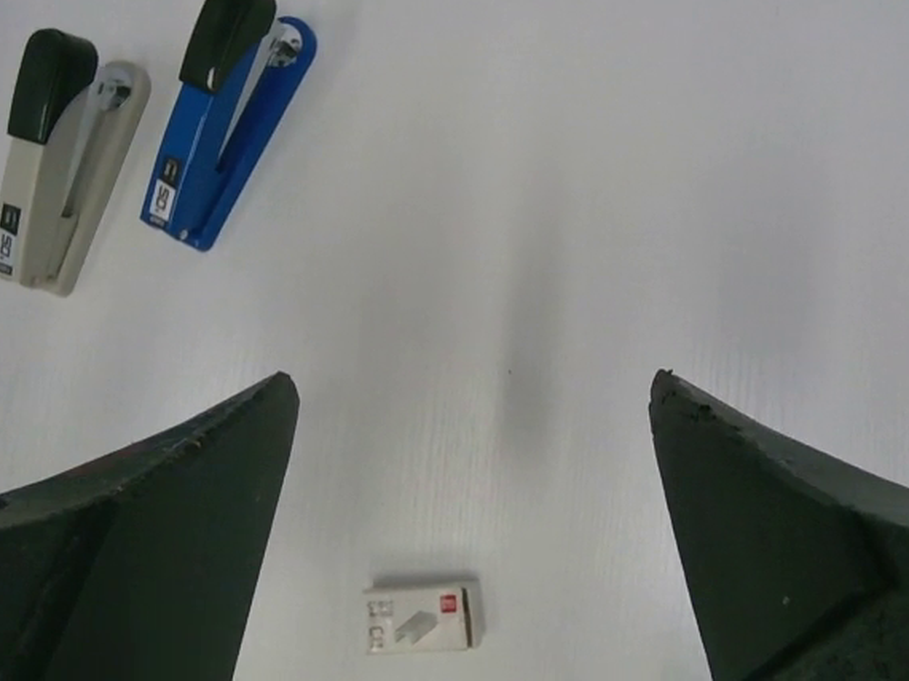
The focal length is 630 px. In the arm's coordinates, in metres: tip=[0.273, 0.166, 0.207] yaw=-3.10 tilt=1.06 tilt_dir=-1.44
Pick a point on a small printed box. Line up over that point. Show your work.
Small printed box: pixel (412, 618)
Going straight down, the gripper lands at: (533, 405)
Offset right in the picture ≈ -0.065 m
Offset up in the picture ≈ -0.111 m
Picture right, in the arm's axes = (cos(yaw), sin(yaw)) = (cos(-3.10), sin(-3.10)) = (-0.999, -0.042)
Picture up, in the arm's axes = (-sin(yaw), cos(yaw)) = (0.042, -0.999)
Move = offset right × picture right + offset up × picture up = -0.065 × (-0.999, -0.042) + (-0.111) × (0.042, -0.999) = (0.060, 0.114) m
Target = tip + move = (0.273, 0.166) + (0.060, 0.114) = (0.333, 0.280) m
Distance to move = √(0.060² + 0.114²) = 0.129 m
Lined up to begin with (within 0.02 m)? 0.129 ≥ 0.02, so no
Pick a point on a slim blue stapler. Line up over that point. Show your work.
Slim blue stapler: pixel (249, 58)
Going straight down, the gripper lands at: (533, 405)
Offset right in the picture ≈ -0.148 m
Offset up in the picture ≈ 0.184 m
Picture right, in the arm's axes = (cos(yaw), sin(yaw)) = (cos(-3.10), sin(-3.10)) = (-0.999, -0.042)
Picture up, in the arm's axes = (-sin(yaw), cos(yaw)) = (0.042, -0.999)
Move = offset right × picture right + offset up × picture up = -0.148 × (-0.999, -0.042) + 0.184 × (0.042, -0.999) = (0.156, -0.178) m
Target = tip + move = (0.273, 0.166) + (0.156, -0.178) = (0.429, -0.012) m
Distance to move = √(0.156² + (-0.178)²) = 0.237 m
Lined up to begin with (within 0.02 m)? 0.237 ≥ 0.02, so no
